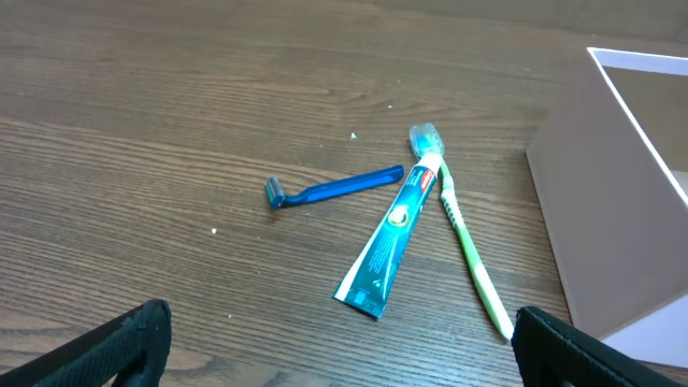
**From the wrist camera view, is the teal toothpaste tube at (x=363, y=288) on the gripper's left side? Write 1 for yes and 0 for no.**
0

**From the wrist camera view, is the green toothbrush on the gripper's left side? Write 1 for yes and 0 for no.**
0

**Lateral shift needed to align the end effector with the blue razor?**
left 0.7 centimeters

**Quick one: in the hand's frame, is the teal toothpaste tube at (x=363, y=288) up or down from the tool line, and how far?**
down 8.0 centimeters

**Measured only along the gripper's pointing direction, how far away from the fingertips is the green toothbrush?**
23.0 centimeters

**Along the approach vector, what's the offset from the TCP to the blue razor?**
18.4 centimeters

